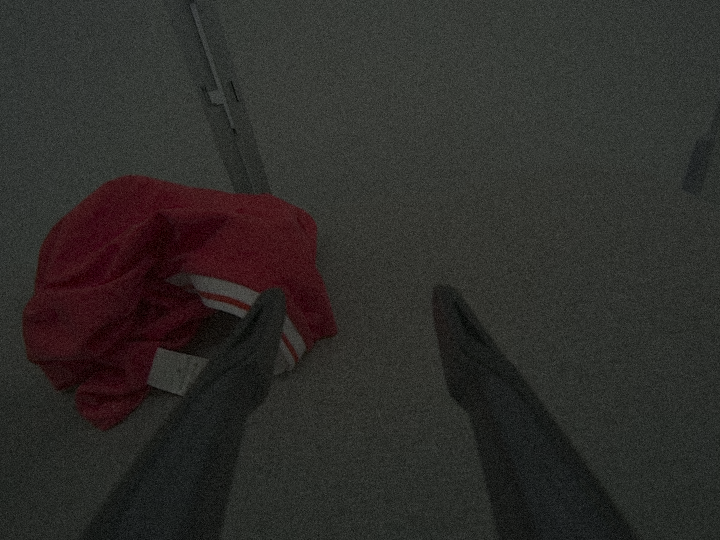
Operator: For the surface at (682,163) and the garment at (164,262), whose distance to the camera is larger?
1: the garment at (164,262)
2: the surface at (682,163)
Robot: 2: the surface at (682,163)
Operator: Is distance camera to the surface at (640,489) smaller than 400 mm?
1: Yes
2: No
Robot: 1: Yes
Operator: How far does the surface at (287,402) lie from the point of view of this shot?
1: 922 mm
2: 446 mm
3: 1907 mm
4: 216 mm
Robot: 4: 216 mm
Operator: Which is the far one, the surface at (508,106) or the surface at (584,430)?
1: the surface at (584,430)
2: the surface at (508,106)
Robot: 2: the surface at (508,106)
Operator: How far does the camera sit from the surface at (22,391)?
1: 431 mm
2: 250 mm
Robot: 2: 250 mm
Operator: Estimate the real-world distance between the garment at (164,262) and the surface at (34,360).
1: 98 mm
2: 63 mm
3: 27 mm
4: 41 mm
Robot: 1: 98 mm
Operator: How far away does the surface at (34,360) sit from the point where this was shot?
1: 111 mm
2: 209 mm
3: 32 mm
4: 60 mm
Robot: 2: 209 mm
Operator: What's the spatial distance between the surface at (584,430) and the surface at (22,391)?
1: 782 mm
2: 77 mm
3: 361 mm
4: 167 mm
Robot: 3: 361 mm
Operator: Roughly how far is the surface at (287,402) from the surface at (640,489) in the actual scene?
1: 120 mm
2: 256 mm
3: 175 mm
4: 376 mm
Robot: 3: 175 mm
